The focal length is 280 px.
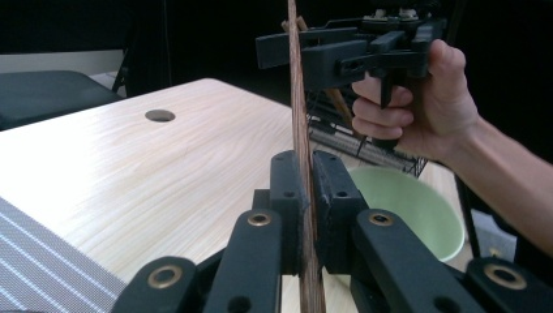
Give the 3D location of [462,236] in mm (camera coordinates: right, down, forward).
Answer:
(159, 69, 241)

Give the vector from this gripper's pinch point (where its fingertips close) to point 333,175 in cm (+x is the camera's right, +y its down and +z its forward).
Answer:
(0.8, -0.1, -2.4)

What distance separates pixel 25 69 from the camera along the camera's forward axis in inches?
45.14

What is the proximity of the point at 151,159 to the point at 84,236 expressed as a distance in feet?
0.460

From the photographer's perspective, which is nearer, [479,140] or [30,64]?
[479,140]

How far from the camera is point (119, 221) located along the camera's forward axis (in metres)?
0.288

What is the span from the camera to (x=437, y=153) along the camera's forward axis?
0.258 m

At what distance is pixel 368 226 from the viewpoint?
6.8 centimetres

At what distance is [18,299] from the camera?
0.210m

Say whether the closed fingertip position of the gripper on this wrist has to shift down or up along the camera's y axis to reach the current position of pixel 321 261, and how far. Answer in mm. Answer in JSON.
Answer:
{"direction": "down", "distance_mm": 23}

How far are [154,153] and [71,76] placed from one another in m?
0.961

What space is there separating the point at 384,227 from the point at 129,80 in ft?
3.996

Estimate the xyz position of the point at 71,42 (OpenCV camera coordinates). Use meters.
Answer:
(-0.588, -0.325, 0.800)

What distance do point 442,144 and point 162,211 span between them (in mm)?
291

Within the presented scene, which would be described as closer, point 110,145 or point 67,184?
point 67,184

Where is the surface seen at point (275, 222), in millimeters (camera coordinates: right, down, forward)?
(0, 16, 70)

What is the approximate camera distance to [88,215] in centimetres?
28.5

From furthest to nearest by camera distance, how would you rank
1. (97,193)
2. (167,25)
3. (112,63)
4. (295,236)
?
1. (112,63)
2. (167,25)
3. (97,193)
4. (295,236)

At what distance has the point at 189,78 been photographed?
1.534m

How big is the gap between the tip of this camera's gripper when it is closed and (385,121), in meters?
0.157

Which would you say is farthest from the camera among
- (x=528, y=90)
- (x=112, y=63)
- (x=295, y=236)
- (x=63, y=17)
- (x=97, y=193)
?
(x=112, y=63)

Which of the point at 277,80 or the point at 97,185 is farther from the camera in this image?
the point at 277,80

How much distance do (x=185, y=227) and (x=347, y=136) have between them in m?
0.358

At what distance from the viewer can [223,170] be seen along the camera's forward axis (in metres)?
0.400

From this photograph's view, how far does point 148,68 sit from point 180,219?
1.397 meters

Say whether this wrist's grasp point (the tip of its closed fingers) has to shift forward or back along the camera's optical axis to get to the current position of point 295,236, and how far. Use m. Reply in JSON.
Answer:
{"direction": "back", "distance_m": 0.035}

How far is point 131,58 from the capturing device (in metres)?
1.020
